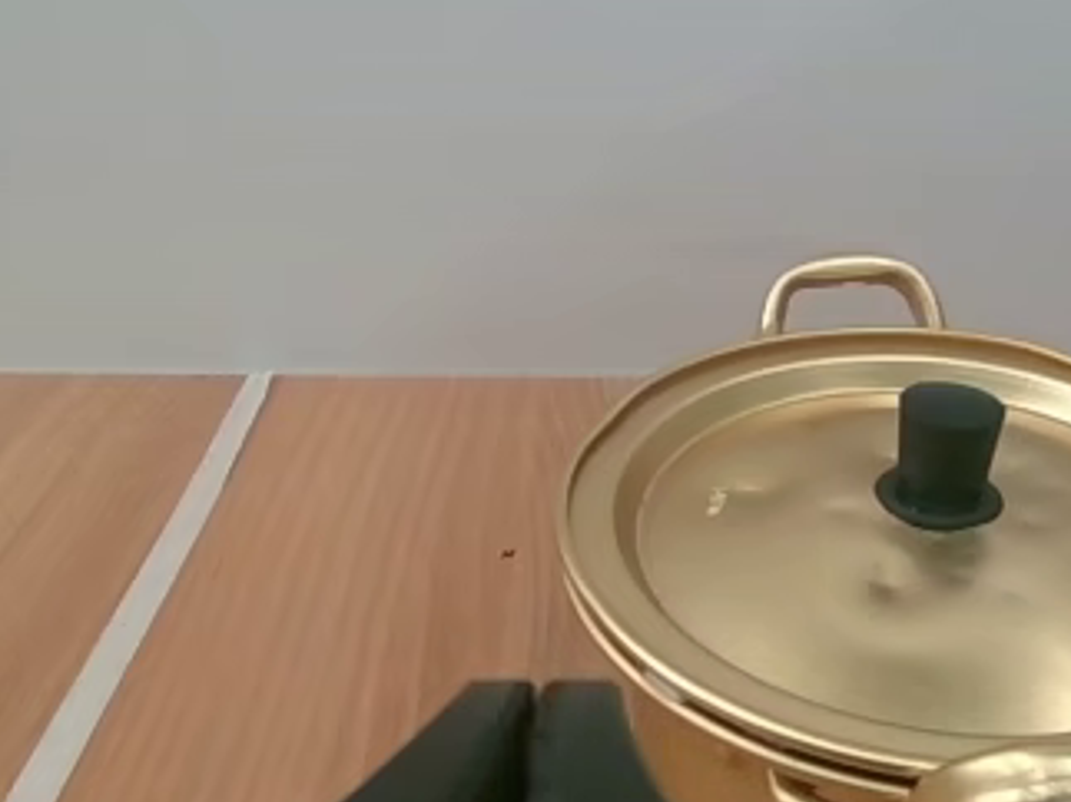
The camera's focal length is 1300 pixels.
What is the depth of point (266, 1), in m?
0.425
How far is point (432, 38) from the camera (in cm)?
43.2
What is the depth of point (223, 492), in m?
0.422
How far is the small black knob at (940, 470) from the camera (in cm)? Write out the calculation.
True size ~ 3.1 cm
Edges: (940, 382), (940, 528)
Size in pixels = 528 - 382 = 146 px
Distance = focal length * true size / size in pixels = 1300 * 3.1 / 146 = 27.6 cm
